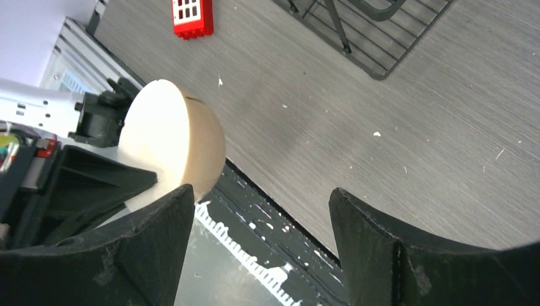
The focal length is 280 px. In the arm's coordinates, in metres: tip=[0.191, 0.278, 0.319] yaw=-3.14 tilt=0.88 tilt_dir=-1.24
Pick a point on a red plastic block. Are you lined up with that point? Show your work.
Red plastic block: pixel (201, 17)
Where the gripper would land if lowered straight down: (332, 157)
Error right in the image ≈ -0.214 m
Error up in the image ≈ 0.231 m
Image right, in the arm's axes = (cos(yaw), sin(yaw)) = (cos(-3.14), sin(-3.14)) = (-1.000, -0.002)
Image up, in the arm's axes = (-sin(yaw), cos(yaw)) = (0.002, -1.000)
Move = error right · image right + error up · image up = -0.214 · (-1.000, -0.002) + 0.231 · (0.002, -1.000) = (0.214, -0.231) m
Goal = tip + move = (0.191, 0.278) + (0.214, -0.231) = (0.405, 0.047) m
Distance to move = √(0.214² + (-0.231)²) = 0.315 m
Lined up (within 0.02 m)? 0.315 ≥ 0.02, so no
